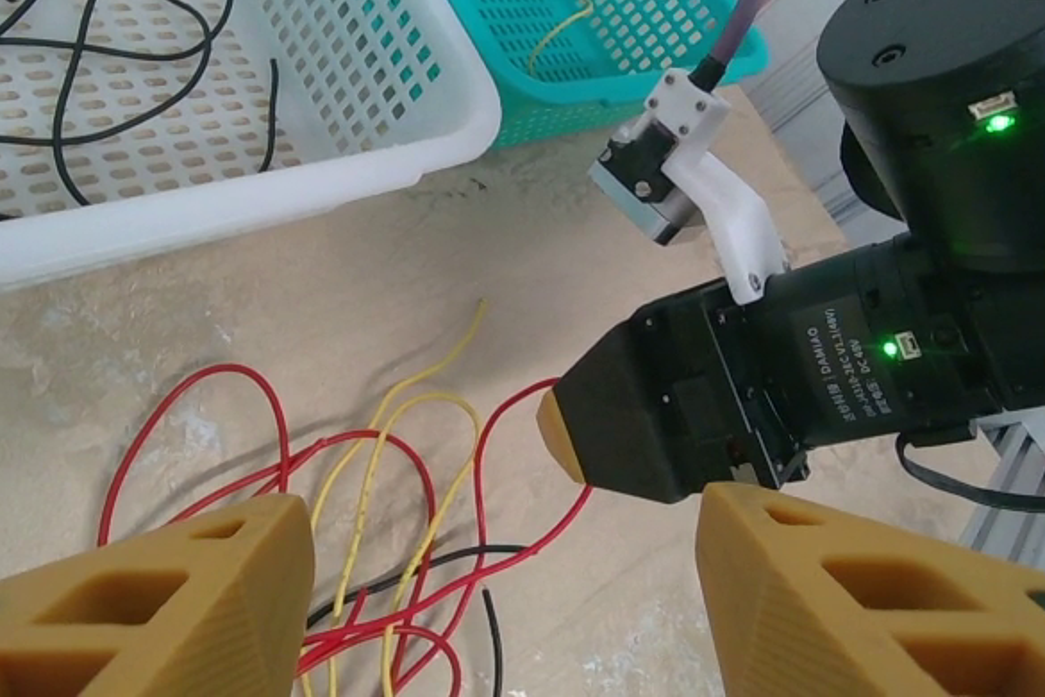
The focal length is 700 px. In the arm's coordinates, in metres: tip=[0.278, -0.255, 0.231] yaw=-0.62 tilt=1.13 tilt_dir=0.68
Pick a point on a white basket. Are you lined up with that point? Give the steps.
White basket: at (386, 99)
Going straight down, the gripper lands at: (197, 653)
Gap right in the image: about 0.020 m
Gap up in the image: about 0.233 m
Image right, in the arm's axes = (cos(yaw), sin(yaw)) = (cos(-0.62), sin(-0.62)) = (0.814, -0.581)
Image up, in the arm's axes = (-sin(yaw), cos(yaw)) = (0.581, 0.814)
Move = gap right * image right + gap up * image up = 0.020 * (0.814, -0.581) + 0.233 * (0.581, 0.814) = (0.152, 0.178) m
Target = tip + move = (0.278, -0.255) + (0.152, 0.178) = (0.430, -0.077) m
Distance to move = sqrt(0.152^2 + 0.178^2) = 0.234 m
Lined up (within 0.02 m)? 0.234 >= 0.02, so no
